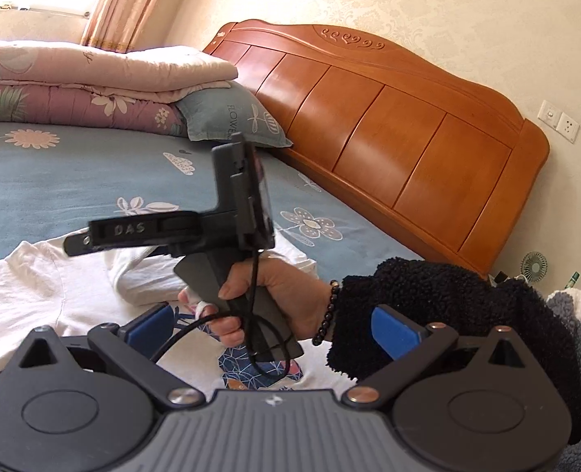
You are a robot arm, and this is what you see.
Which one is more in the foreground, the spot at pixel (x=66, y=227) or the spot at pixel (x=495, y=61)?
That would be the spot at pixel (x=66, y=227).
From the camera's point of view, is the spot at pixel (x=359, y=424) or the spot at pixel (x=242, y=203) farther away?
It would be the spot at pixel (x=242, y=203).
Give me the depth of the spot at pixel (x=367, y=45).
Around 106.1 cm.
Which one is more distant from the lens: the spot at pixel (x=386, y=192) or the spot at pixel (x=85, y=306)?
The spot at pixel (x=386, y=192) is deeper.
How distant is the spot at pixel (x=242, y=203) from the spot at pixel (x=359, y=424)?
About 17.7 cm apart.
